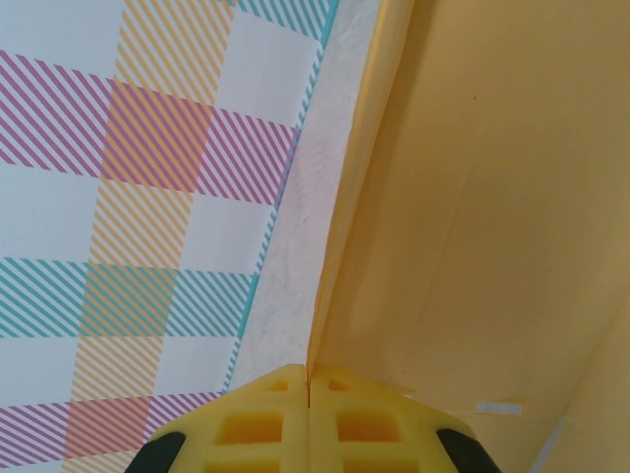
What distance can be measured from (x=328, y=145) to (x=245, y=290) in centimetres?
22.0

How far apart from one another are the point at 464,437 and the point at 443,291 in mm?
61

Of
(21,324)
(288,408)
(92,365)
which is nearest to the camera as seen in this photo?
(288,408)

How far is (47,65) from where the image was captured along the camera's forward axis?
1.026 feet

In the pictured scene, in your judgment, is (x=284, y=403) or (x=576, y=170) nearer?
(x=284, y=403)

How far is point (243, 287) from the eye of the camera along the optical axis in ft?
1.563

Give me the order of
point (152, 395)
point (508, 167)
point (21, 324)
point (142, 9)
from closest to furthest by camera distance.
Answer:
point (508, 167) < point (142, 9) < point (21, 324) < point (152, 395)

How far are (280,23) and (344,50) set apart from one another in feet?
0.265

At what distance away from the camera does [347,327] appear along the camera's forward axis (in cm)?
10.7

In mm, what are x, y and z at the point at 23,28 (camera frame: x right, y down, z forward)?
(-221, -158, 297)

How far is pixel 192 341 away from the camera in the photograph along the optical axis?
47.7cm

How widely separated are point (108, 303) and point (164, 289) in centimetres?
5.7

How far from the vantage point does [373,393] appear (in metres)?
0.076

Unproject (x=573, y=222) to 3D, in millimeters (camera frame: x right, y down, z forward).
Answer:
(78, -4, 123)

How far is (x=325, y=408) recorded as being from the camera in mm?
70

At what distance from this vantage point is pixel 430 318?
0.392 feet

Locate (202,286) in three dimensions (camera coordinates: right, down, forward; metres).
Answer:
(-0.127, 0.057, 0.453)

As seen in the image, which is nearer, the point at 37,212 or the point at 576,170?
the point at 576,170

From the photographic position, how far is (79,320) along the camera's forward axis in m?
0.408

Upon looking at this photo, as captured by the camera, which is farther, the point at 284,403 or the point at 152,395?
the point at 152,395

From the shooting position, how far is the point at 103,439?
1.577ft

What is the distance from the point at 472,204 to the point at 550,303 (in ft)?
0.166

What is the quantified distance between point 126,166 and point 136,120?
0.143ft
